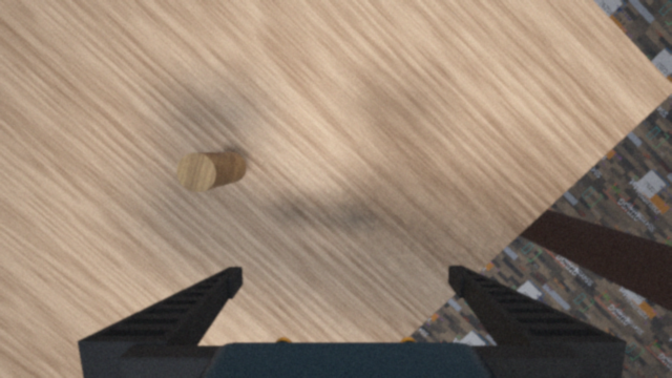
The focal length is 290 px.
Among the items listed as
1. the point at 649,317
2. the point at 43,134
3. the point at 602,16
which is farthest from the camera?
the point at 649,317

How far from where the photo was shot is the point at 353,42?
0.817ft

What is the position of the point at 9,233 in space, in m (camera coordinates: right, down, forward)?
(-0.318, 0.044, 0.285)

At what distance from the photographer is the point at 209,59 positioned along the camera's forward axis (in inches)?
10.06

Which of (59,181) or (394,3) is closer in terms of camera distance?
(394,3)

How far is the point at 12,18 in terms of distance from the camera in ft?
0.844

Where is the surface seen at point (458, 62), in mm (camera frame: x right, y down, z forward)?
(104, -107, 248)

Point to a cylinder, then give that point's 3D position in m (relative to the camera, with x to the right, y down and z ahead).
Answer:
[210,170], at (-0.088, -0.013, 0.205)

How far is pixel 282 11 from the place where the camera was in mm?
248

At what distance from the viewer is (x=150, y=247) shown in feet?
0.922

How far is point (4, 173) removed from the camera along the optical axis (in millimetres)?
277

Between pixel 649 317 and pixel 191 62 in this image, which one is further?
pixel 649 317

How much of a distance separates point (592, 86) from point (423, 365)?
29.4 cm

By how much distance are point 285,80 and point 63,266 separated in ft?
0.929

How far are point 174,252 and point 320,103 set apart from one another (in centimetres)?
19.8

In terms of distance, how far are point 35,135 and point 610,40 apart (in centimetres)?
51.2

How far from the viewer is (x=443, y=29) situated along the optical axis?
0.245 metres

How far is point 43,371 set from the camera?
0.997ft
